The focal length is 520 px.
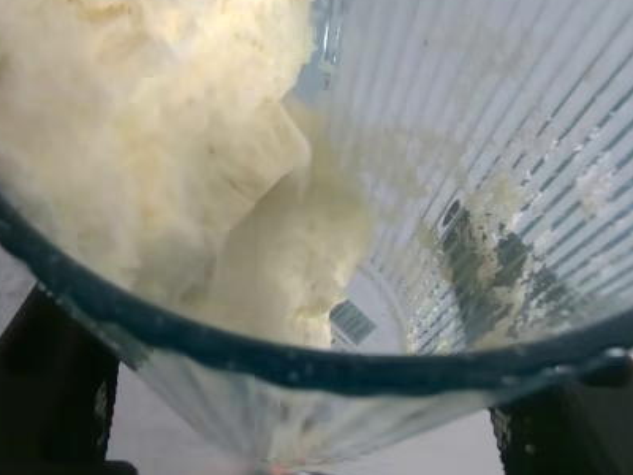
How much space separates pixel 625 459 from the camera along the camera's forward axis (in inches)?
2.90

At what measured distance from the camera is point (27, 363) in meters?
0.074

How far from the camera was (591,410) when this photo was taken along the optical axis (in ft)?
0.264

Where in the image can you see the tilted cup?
[508,157]

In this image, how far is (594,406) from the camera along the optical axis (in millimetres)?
81

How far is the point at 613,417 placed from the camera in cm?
8.0
